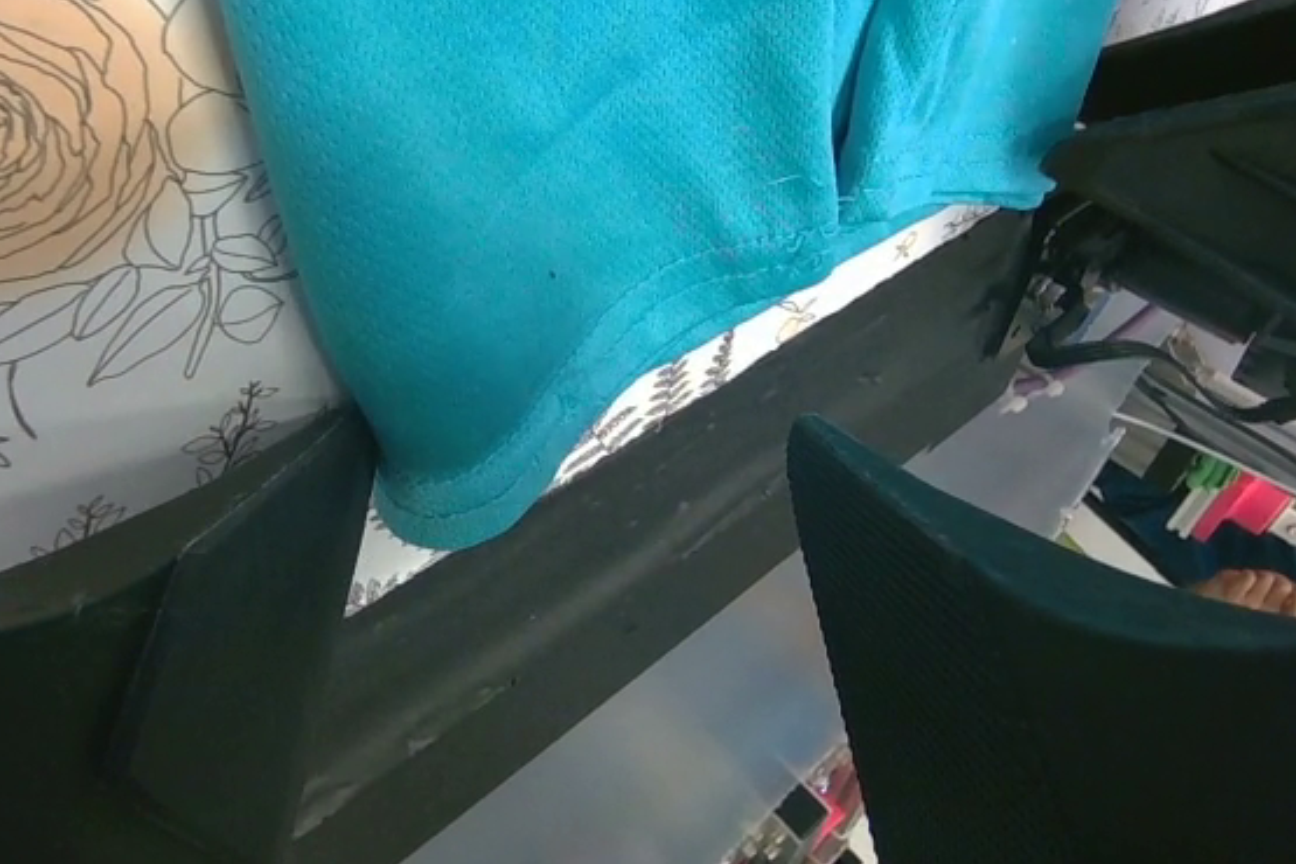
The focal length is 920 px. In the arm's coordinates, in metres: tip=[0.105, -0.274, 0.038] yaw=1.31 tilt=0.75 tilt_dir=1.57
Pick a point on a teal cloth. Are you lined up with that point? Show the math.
Teal cloth: at (615, 38)
Where the gripper would land, going straight down: (533, 400)
Error right in the picture: about 0.025 m
Error up in the picture: about 0.053 m
Picture right, in the arm's axes = (cos(yaw), sin(yaw)) = (cos(1.31), sin(1.31)) = (0.258, 0.966)
Picture up, in the arm's axes = (-sin(yaw), cos(yaw)) = (-0.966, 0.258)
Move = error right * picture right + error up * picture up = 0.025 * (0.258, 0.966) + 0.053 * (-0.966, 0.258) = (-0.045, 0.038) m
New position = tip + move = (0.105, -0.274) + (-0.045, 0.038) = (0.060, -0.236) m
Length of the move = sqrt((-0.045)^2 + 0.038^2) = 0.059 m
Lined up (within 0.02 m)? 0.059 >= 0.02, so no
